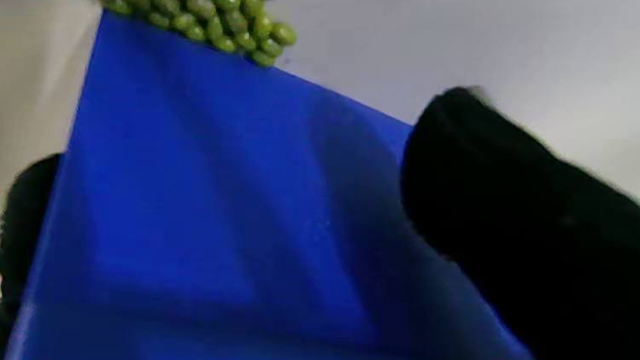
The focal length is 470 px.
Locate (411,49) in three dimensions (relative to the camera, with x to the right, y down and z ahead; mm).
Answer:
(21, -30, 113)

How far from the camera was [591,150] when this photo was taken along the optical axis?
15.4 centimetres

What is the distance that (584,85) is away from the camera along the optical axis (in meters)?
0.127

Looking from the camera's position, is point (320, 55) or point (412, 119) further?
point (412, 119)

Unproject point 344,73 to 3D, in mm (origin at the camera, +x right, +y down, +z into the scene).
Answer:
(6, -26, 119)

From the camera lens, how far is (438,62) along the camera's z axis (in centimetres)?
11.8

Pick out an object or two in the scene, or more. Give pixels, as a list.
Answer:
- scraper (238, 235)

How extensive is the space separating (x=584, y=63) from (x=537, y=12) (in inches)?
0.91

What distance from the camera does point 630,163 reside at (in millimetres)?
161

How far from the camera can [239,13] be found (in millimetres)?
100

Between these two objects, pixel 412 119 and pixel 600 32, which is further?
pixel 412 119

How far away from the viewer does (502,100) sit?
0.431 feet

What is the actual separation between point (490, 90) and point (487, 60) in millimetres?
12

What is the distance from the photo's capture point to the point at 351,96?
4.99 inches

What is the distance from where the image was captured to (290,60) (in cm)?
11.4

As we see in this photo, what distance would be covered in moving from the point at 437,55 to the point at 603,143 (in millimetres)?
69

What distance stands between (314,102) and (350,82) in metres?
0.014
